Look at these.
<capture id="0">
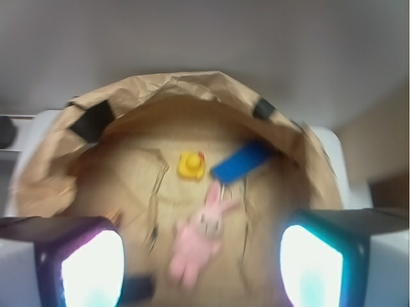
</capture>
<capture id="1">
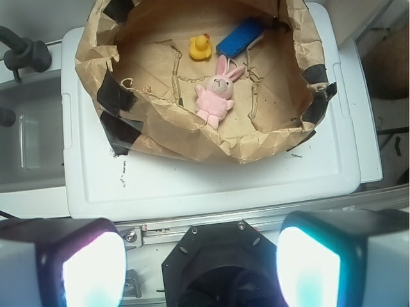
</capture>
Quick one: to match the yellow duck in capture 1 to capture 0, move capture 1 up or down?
Down

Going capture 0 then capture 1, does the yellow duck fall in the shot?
No

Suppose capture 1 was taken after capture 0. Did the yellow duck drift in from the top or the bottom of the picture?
The bottom

